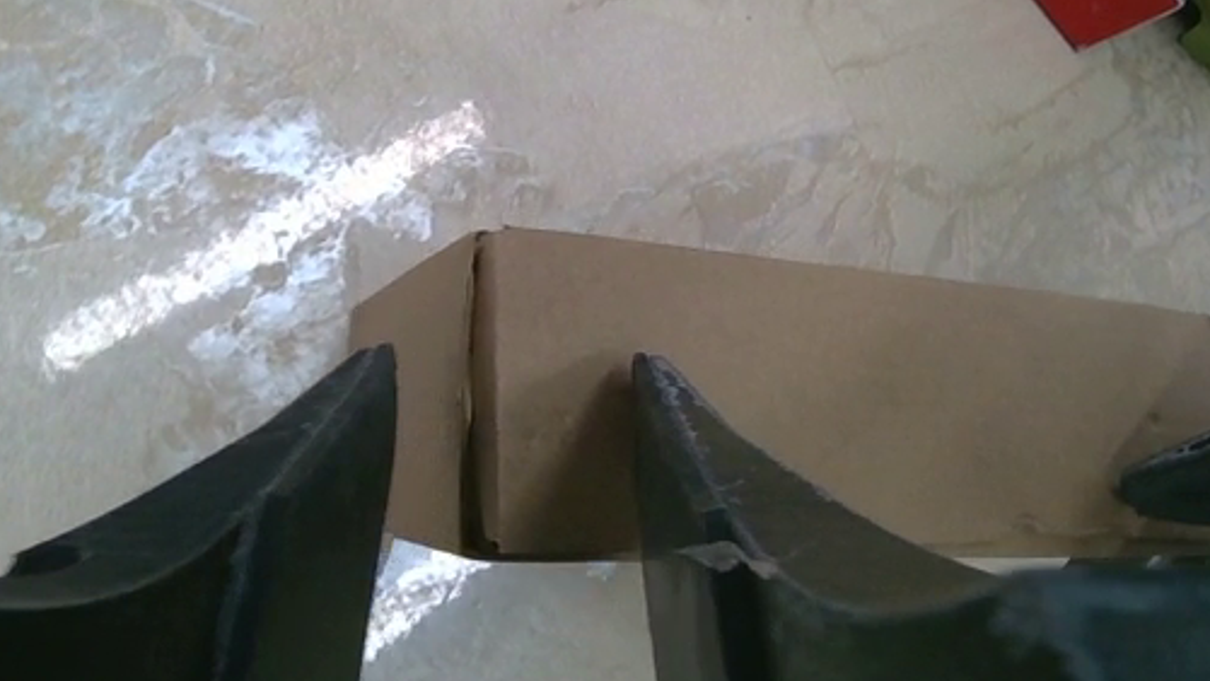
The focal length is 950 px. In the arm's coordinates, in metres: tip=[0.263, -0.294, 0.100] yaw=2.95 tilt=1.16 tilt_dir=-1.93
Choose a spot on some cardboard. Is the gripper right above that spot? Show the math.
Cardboard: pixel (974, 416)
Where the gripper would land: (511, 375)
Gap right in the image ≈ 0.095 m
Gap up in the image ≈ -0.003 m
Image right, in the arm's axes = (cos(yaw), sin(yaw)) = (cos(2.95), sin(2.95)) = (-0.982, 0.190)
Image up, in the arm's axes = (-sin(yaw), cos(yaw)) = (-0.190, -0.982)
Move = gap right * image right + gap up * image up = 0.095 * (-0.982, 0.190) + (-0.003) * (-0.190, -0.982) = (-0.093, 0.021) m
New position = tip + move = (0.263, -0.294) + (-0.093, 0.021) = (0.170, -0.273) m
Distance to move = sqrt((-0.093)^2 + 0.021^2) = 0.095 m
Lined up (within 0.02 m)? 0.095 >= 0.02, so no
